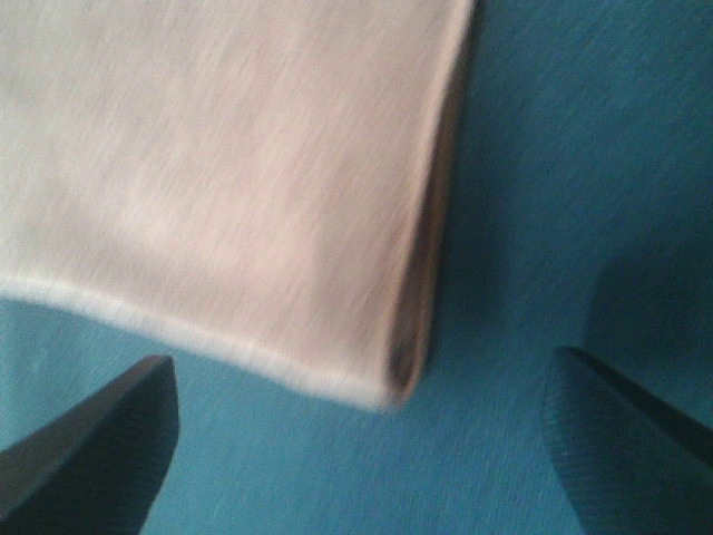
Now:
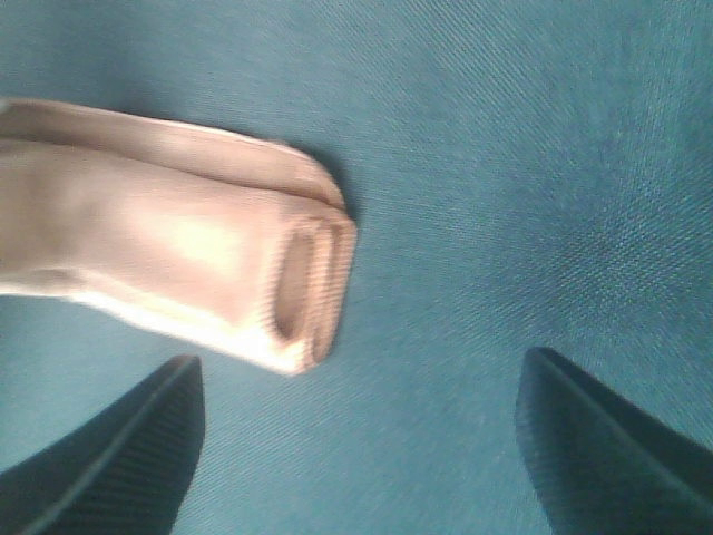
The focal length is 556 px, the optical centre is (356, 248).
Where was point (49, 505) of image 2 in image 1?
on the gripper
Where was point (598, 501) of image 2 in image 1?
on the gripper
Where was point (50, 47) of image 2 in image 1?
out of view
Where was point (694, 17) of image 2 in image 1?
out of view
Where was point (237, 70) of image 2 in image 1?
out of view
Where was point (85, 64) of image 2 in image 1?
out of view
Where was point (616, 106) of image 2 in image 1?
out of view
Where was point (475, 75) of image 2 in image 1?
out of view
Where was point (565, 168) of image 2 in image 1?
out of view
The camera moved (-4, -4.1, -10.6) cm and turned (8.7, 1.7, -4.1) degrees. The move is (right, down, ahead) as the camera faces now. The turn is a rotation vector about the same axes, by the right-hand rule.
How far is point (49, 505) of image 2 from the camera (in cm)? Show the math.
Same point in image 1: it moves with the camera, so can't triangulate
Depth ≈ 6.6 cm
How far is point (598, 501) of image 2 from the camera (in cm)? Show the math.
Same point in image 1: it moves with the camera, so can't triangulate
Depth ≈ 8.7 cm
